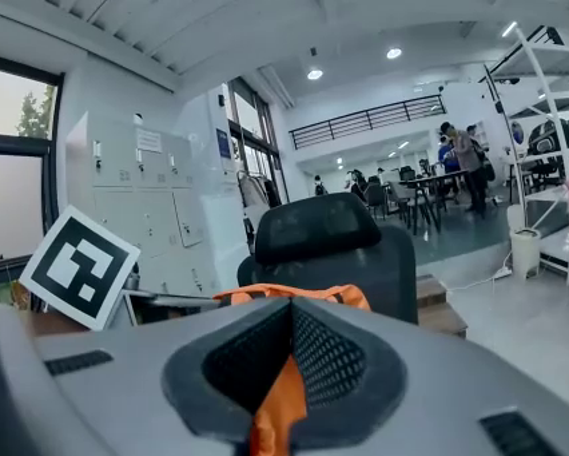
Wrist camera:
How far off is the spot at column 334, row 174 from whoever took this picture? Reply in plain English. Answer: 5.33 m from the camera.
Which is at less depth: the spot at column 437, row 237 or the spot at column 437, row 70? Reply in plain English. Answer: The spot at column 437, row 237 is nearer the lens.
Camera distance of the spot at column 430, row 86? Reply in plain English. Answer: I'd estimate 3.88 m.
